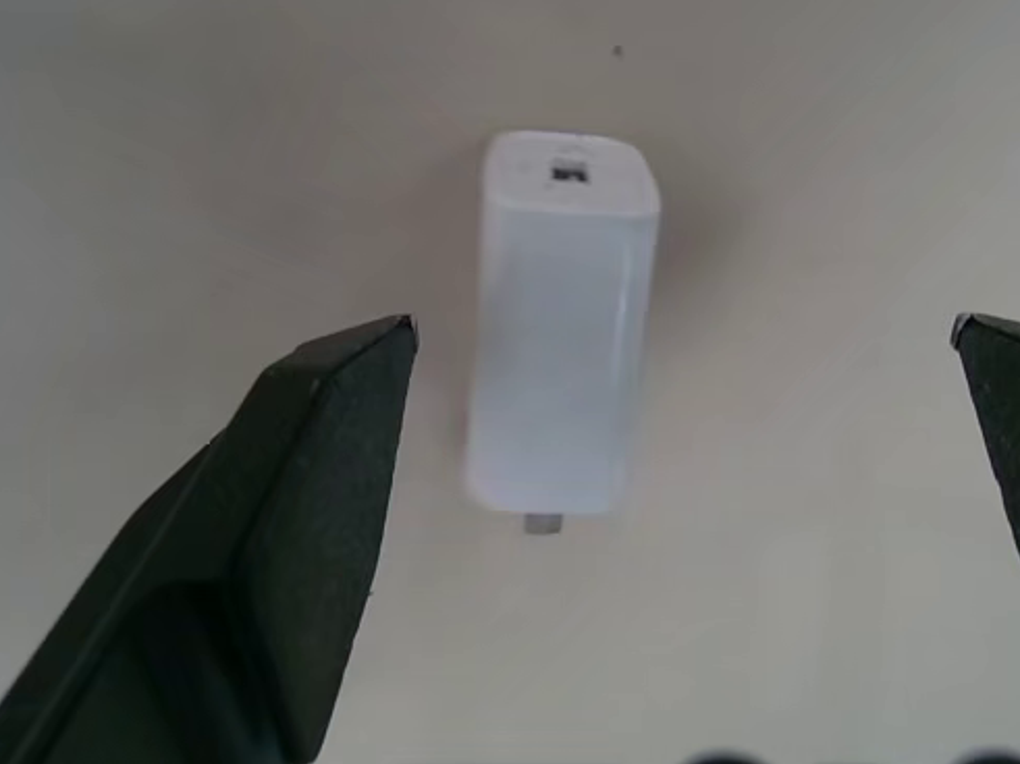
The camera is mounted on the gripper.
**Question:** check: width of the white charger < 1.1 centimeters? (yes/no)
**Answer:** No

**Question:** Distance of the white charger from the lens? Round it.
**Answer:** Close to 11 centimeters.

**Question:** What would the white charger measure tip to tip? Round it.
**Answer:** Somewhere around 6 centimeters.

